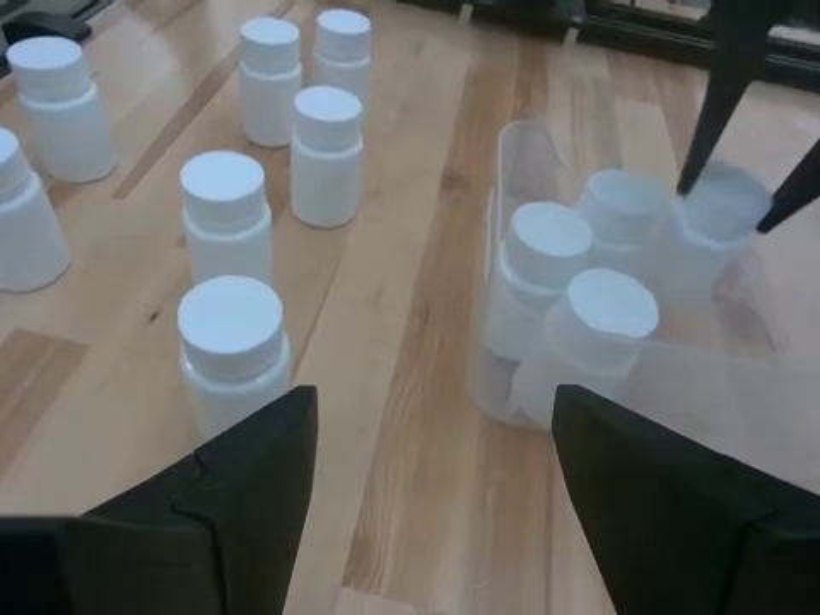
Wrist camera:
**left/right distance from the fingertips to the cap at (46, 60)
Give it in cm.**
For the cap at (46, 60): 18.3 cm left.

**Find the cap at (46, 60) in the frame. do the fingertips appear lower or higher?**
In the frame, the fingertips appear lower than the cap at (46, 60).

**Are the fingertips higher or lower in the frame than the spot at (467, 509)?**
In the frame, the fingertips appear higher than the spot at (467, 509).

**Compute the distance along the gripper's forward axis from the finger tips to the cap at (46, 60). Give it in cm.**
21.4 cm along the approach axis.

